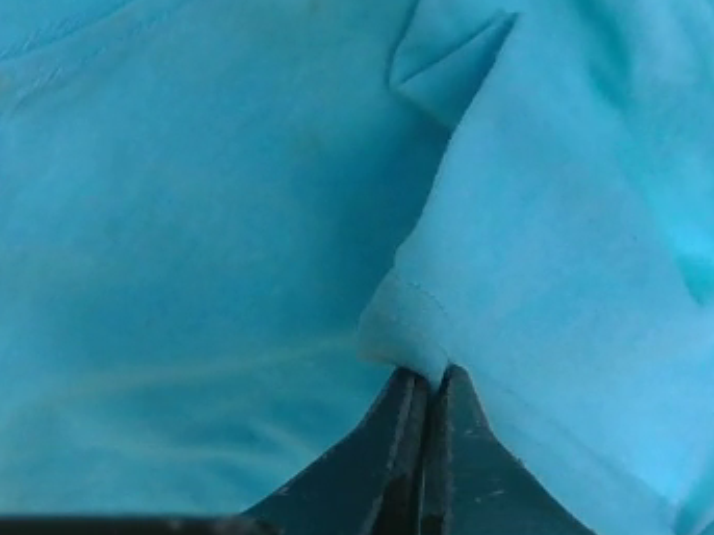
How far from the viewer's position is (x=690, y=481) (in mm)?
236

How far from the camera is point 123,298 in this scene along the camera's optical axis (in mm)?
195

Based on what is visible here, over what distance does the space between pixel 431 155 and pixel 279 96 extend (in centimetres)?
3.8

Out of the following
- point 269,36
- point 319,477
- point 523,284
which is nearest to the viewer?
point 319,477

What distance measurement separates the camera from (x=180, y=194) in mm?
187

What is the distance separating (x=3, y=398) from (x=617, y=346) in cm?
15.0

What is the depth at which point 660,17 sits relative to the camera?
178 mm

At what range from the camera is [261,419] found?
22.2 centimetres

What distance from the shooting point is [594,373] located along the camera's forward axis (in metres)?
0.209

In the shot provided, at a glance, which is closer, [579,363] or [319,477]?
[319,477]

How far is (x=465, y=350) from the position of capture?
196 millimetres

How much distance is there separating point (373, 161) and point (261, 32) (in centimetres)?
3.9

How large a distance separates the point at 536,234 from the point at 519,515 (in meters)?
0.120

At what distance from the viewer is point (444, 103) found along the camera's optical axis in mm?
185

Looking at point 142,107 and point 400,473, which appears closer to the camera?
point 400,473

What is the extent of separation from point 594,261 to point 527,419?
4.5 cm

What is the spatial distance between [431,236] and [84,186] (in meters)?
0.075

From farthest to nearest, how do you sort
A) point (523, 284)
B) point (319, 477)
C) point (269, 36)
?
point (523, 284) > point (269, 36) > point (319, 477)

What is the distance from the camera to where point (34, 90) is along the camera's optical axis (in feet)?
0.557

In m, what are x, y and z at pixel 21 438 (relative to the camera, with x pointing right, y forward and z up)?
(-0.080, 0.207, -0.041)

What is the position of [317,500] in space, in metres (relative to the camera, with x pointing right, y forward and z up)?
(-0.004, 0.085, -0.024)

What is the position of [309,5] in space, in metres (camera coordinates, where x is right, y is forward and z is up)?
(-0.009, 0.172, 0.054)

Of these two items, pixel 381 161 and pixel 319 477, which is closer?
pixel 319 477
